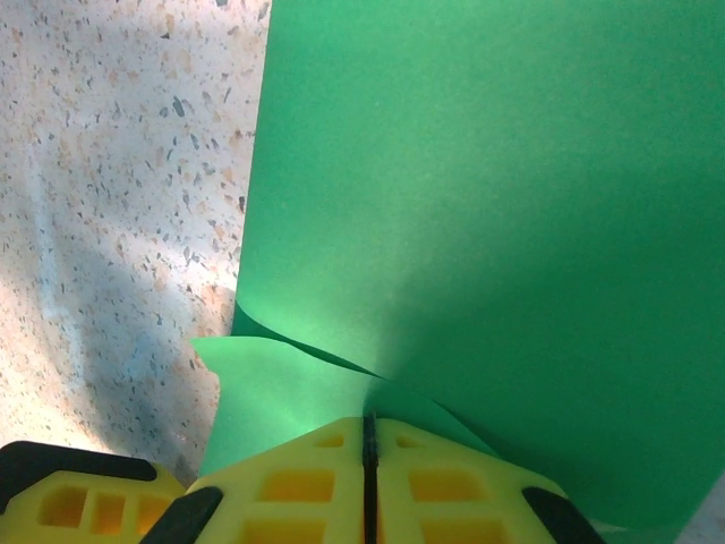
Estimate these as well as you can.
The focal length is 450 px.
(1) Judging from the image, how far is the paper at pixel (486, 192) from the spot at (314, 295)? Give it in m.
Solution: about 0.042 m
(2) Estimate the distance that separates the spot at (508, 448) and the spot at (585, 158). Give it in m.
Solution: about 0.050 m
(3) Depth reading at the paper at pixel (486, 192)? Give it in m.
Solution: about 0.069 m
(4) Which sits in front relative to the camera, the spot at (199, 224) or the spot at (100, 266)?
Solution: the spot at (199, 224)
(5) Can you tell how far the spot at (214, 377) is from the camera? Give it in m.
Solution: about 0.121 m
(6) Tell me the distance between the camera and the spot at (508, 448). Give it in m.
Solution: about 0.078 m
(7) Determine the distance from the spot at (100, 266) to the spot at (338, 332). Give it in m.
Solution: about 0.096 m
